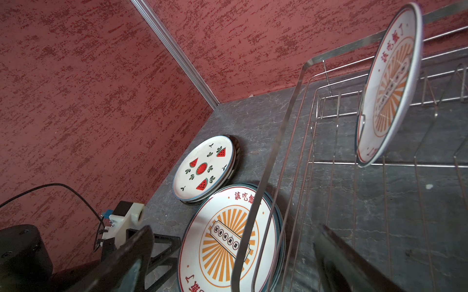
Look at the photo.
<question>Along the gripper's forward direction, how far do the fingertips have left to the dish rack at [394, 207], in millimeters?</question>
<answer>90 mm along the approach axis.</answer>
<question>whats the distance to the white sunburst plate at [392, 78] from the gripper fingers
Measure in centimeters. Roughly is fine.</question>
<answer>Approximately 24 cm.</answer>
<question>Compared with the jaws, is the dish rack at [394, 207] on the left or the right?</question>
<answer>Right for the dish rack at [394, 207].</answer>
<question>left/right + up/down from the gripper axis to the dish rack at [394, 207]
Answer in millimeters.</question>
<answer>Move the gripper 214 mm to the right and 80 mm down.</answer>
